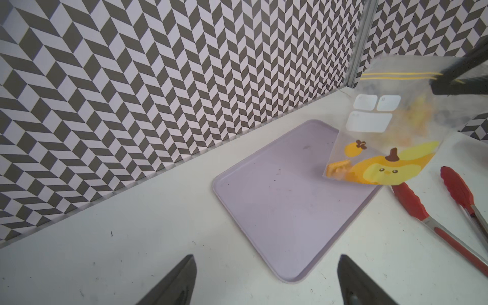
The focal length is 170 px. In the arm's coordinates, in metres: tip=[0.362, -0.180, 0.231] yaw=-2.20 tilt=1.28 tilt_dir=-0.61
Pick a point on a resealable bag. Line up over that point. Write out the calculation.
Resealable bag: pixel (382, 126)
Spot straight below the gripper: below the image
Offset right in the image: about 0.197 m
Offset up in the image: about 0.190 m
Image right, in the arm's axes = (cos(yaw), sin(yaw)) = (cos(-2.20), sin(-2.20)) = (-0.589, -0.808)
Image up, in the arm's axes = (-sin(yaw), cos(yaw)) = (0.808, -0.589)
Move = offset right * image right + offset up * image up = 0.197 * (-0.589, -0.808) + 0.190 * (0.808, -0.589) = (0.037, -0.271) m
New position = tip + move = (0.362, -0.180) + (0.037, -0.271) = (0.399, -0.451) m
Length of the move = sqrt(0.037^2 + (-0.271)^2) = 0.274 m
Lined up already (within 0.02 m)? 0.274 >= 0.02, so no
